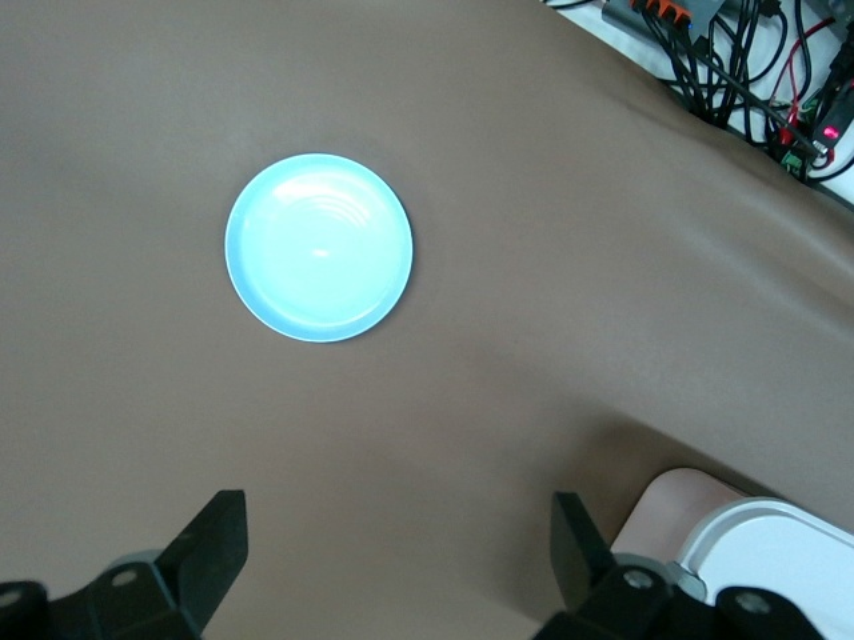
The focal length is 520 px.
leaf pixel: can't see any leaf
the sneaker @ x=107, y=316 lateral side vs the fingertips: sneaker not found
forward gap from the gripper tips along the gripper's pointing direction to the blue plate: 37.4 cm
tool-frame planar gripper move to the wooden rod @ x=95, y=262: wooden rod not found
